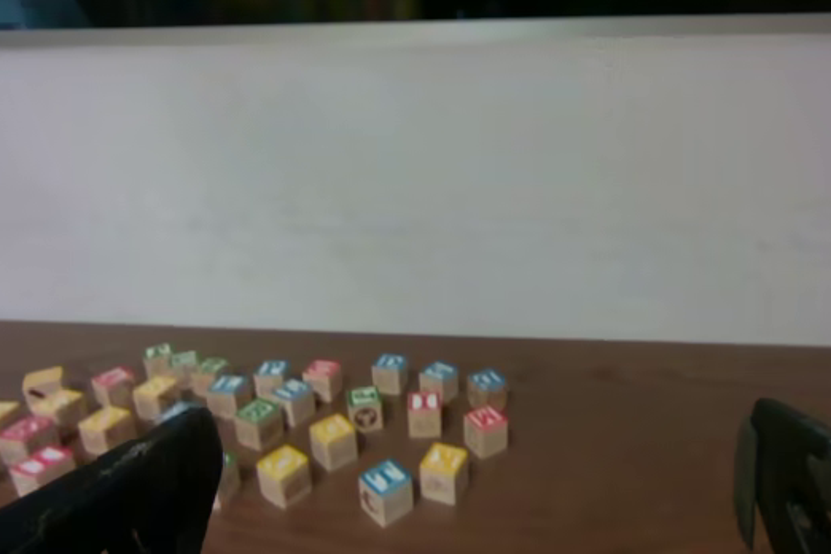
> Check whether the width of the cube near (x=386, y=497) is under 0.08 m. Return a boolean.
true
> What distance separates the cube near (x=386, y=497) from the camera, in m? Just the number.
0.376
